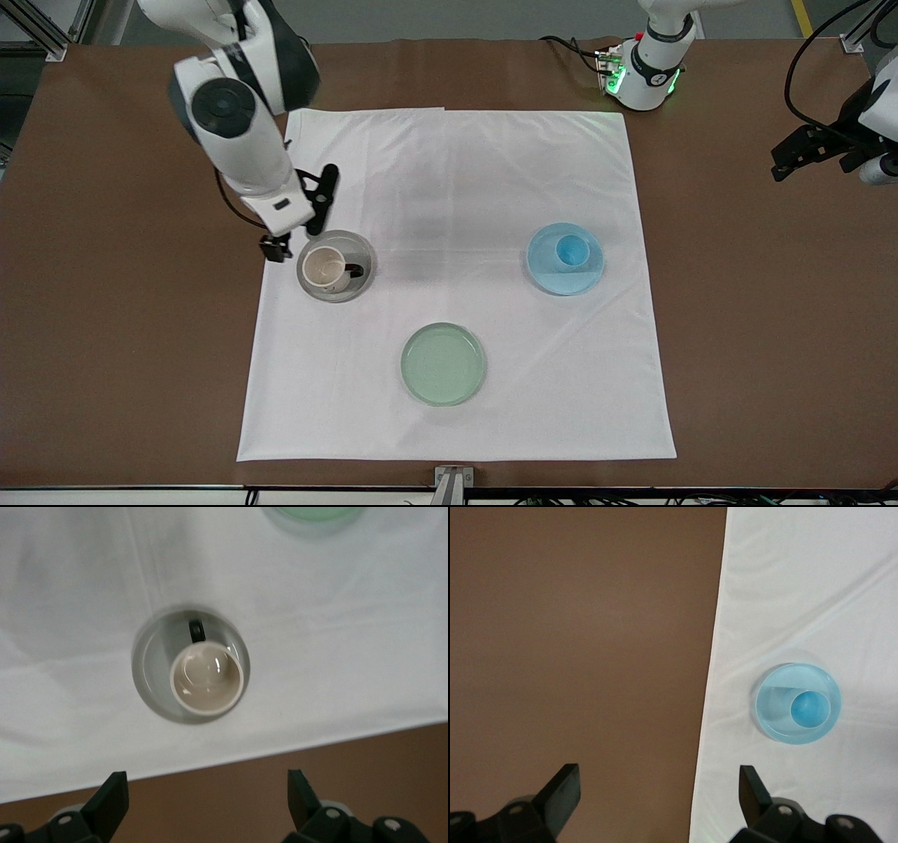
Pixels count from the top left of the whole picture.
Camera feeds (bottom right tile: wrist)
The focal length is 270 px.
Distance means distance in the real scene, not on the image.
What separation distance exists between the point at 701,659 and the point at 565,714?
353 mm

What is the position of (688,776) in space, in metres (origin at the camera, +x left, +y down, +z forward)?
(-0.029, 0.236, 0.652)

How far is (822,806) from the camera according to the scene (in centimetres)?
63.6

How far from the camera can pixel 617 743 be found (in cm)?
65.6

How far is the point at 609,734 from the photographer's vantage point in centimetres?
65.4

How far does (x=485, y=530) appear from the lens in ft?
2.014

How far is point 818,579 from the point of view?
572 mm

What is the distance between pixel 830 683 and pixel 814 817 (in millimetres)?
325

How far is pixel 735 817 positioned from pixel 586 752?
39.7 cm

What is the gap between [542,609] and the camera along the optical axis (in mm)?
628

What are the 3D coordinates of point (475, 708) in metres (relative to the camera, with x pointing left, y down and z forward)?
(0.502, 0.077, 0.673)

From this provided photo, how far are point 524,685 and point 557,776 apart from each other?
1.999 ft

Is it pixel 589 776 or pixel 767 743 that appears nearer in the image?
pixel 767 743

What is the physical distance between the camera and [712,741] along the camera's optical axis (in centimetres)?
63.8

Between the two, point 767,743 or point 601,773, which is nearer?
point 767,743

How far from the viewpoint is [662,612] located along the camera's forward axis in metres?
0.608

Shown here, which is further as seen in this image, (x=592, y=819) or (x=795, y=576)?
(x=592, y=819)
